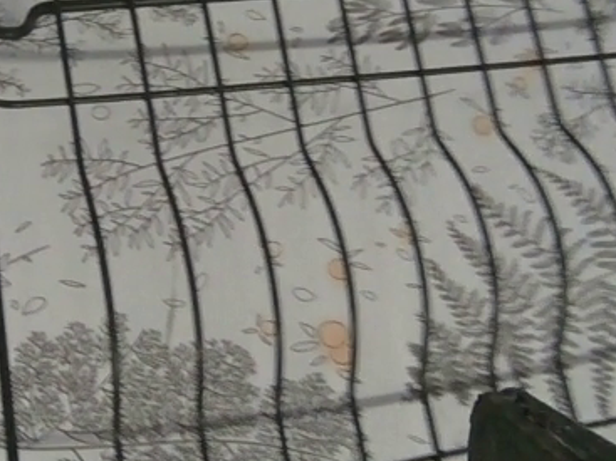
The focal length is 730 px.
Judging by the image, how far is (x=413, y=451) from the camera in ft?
0.91

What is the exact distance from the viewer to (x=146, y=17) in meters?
0.27

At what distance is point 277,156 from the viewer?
28.1 cm

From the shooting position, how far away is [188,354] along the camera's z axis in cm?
25.6

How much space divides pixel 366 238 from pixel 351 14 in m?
0.09

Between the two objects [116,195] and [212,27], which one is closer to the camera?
[116,195]

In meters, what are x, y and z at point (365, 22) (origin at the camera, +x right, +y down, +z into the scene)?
(0.023, -0.086, 0.304)

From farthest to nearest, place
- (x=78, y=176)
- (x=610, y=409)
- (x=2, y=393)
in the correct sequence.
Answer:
1. (x=610, y=409)
2. (x=78, y=176)
3. (x=2, y=393)

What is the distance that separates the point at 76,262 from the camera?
24.8cm

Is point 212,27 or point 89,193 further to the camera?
point 212,27

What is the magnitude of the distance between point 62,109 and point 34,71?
0.73 inches

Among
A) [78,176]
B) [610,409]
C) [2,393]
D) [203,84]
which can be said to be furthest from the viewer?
[610,409]

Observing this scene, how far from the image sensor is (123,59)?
26.7cm

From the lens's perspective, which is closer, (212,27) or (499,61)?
(212,27)

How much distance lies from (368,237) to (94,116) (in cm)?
11.3

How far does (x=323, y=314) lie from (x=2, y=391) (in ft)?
0.38

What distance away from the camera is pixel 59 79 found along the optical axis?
25.7 cm

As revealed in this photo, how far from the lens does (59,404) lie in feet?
0.78

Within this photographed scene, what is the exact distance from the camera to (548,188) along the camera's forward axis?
0.32m

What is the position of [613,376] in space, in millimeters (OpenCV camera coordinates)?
(115, 55, 312)

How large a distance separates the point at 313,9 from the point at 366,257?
4.06 inches

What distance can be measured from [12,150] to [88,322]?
0.07m

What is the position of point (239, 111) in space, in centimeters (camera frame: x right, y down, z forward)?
(-2.7, -4.6, 27.9)
